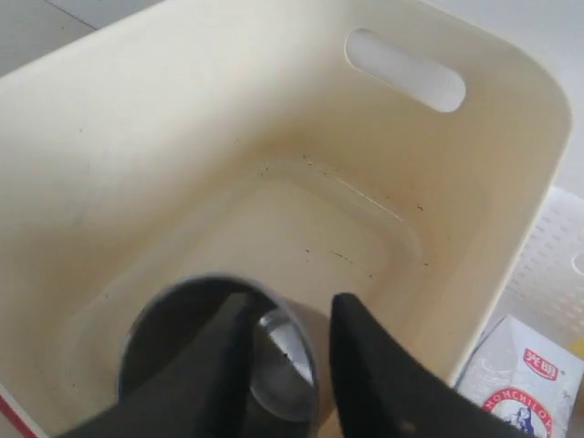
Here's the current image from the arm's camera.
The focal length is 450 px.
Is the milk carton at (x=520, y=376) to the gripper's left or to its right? right
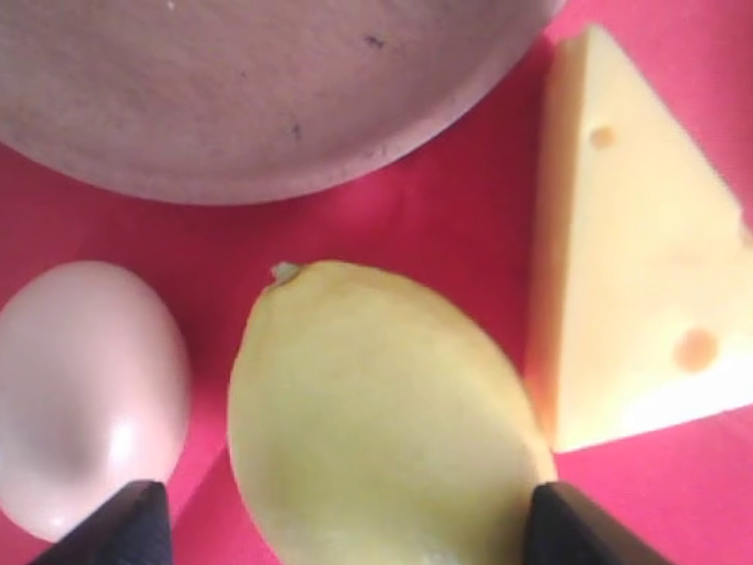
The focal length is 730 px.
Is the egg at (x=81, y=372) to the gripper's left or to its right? left
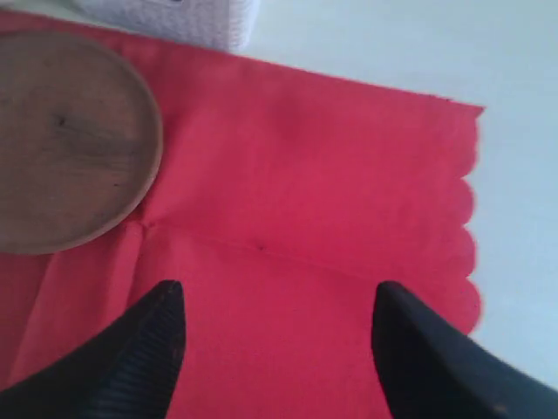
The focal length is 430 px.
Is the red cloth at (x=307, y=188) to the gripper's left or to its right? right
